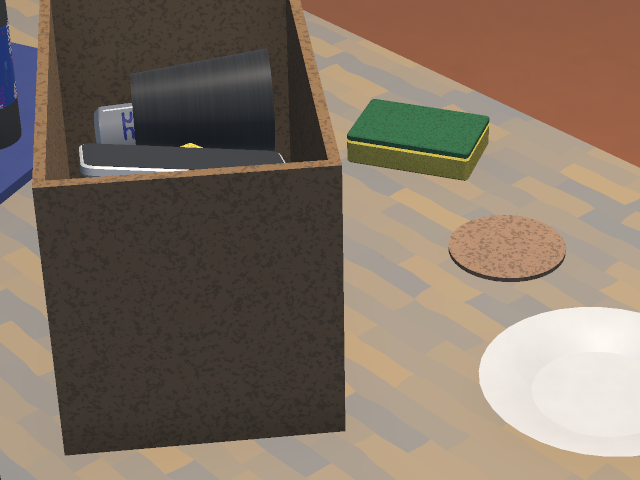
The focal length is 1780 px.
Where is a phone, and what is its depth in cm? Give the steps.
Pixel: (164, 159)
Edge pixels: (79, 160), (283, 160)
Span in pixels = 283 - 79 = 204 px
Real span ≈ 14.7 cm
Depth = focal length · real span / span in pixels = 1780 · 14.7 / 204 = 128.3 cm
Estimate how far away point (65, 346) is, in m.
1.205
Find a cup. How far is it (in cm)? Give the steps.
Pixel: (207, 104)
Edge pixels: (133, 110), (272, 99)
Span in pixels = √((272 - 133)² + (110 - 99)²) = 139 px
Real span ≈ 10.1 cm
Depth = focal length · real span / span in pixels = 1780 · 10.1 / 139 = 129.3 cm
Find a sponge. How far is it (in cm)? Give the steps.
Pixel: (418, 139)
Edge pixels: (350, 129), (484, 149)
Span in pixels = √((484 - 350)² + (149 - 129)²) = 135 px
Real span ≈ 12.2 cm
Depth = focal length · real span / span in pixels = 1780 · 12.2 / 135 = 160.9 cm
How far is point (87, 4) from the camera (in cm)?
138.9
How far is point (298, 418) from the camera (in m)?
1.262
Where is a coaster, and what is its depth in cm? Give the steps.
Pixel: (507, 248)
Edge pixels: (448, 248), (565, 248)
Span in pixels = 565 - 448 = 117 px
Real span ≈ 9.6 cm
Depth = focal length · real span / span in pixels = 1780 · 9.6 / 117 = 146.1 cm
